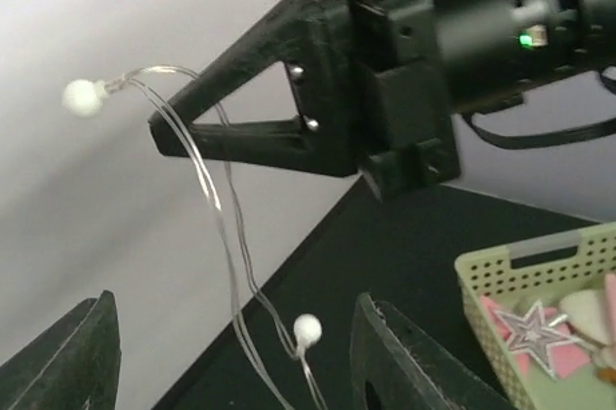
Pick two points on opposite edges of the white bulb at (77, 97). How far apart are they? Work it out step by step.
Actual size: about 1.5 cm
Edges: (63, 95), (104, 101)
Size in the image = sqrt((104 - 63)^2 + (101 - 95)^2) = 41 px
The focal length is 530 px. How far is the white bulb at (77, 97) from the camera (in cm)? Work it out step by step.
Depth = focal length * actual size / size in the image = 530 * 1.5 / 41 = 19.4 cm
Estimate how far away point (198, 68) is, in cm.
58.2
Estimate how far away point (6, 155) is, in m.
0.44
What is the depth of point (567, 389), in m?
0.53
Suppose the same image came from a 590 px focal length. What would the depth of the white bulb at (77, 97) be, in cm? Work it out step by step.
Depth = focal length * actual size / size in the image = 590 * 1.5 / 41 = 21.6 cm
